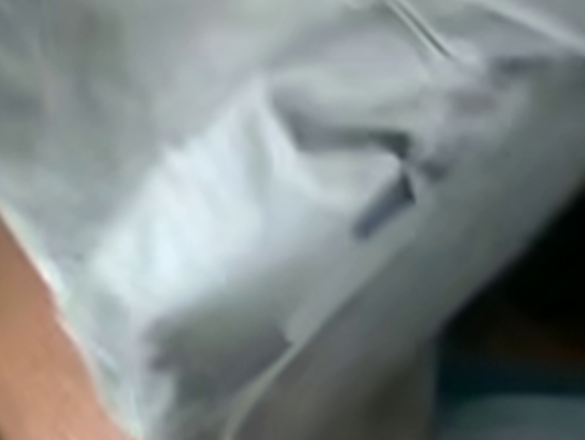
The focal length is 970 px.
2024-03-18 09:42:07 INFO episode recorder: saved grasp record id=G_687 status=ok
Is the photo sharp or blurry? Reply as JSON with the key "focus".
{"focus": "blurry"}
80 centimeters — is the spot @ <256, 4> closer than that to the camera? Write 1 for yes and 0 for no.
1
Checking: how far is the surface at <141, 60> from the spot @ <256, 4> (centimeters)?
5.8 centimeters
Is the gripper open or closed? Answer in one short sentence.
I can't tell, because no gripper can be clearly made out in the photo.
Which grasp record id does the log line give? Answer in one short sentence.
The grasp record id is G_687.
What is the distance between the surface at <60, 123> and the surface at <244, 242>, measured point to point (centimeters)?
11.0 centimeters
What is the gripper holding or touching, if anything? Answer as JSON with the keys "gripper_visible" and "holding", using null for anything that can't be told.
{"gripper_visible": false, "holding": null}
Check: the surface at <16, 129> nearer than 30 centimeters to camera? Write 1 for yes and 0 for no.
0
